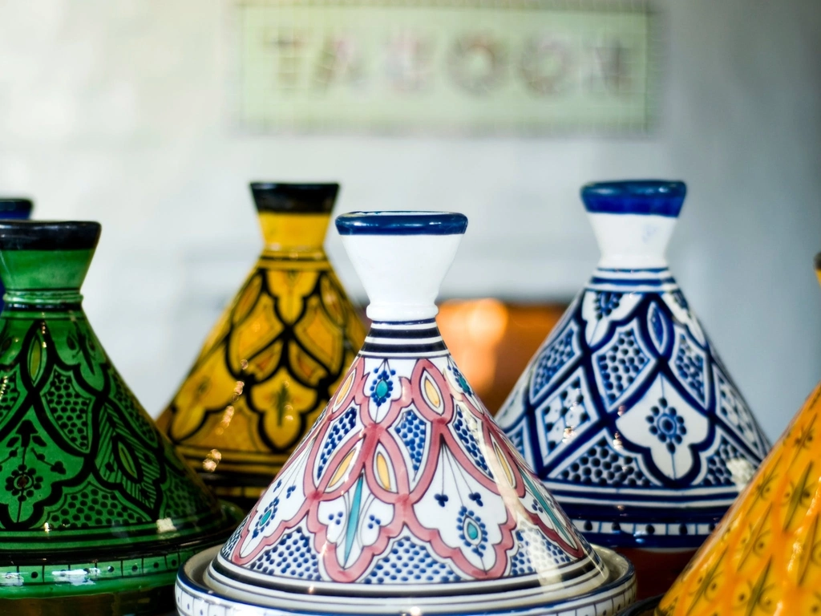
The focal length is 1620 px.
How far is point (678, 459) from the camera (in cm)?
94.8
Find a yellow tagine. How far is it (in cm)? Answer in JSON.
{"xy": [268, 351], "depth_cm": 108.0}
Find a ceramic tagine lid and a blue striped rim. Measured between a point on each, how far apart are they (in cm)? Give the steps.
Ceramic tagine lid: pixel (634, 390), depth ≈ 97.4 cm
Blue striped rim: pixel (401, 224), depth ≈ 79.0 cm
Gap in the image plane ≈ 16.6 cm
Depth gap = 97.4 - 79.0 = 18.4 cm
Distance = √(gap in the image plane² + depth gap²) = √(16.6² + 18.4²) = 24.8 cm
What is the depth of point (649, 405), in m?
0.969
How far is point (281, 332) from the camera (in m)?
1.087
